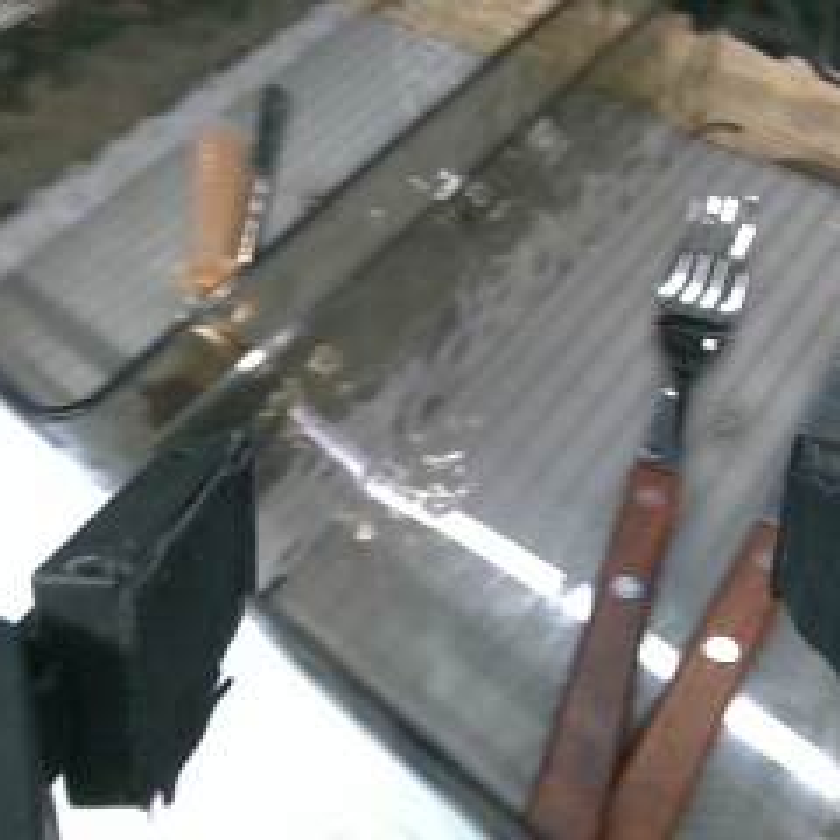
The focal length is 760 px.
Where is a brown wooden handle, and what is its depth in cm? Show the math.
Pixel: (656, 782)
Edge pixels: (677, 675), (730, 702)
Apparent span = √((730 − 677)² + (702 − 675)²) = 59 px
Actual span ≈ 1.3 cm
Depth = focal length × actual span / apparent span = 760 × 1.3 / 59 = 16.7 cm
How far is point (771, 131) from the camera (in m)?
0.28
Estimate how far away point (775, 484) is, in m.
0.21
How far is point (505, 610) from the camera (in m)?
0.20
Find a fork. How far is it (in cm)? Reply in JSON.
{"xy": [705, 288], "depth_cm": 25.1}
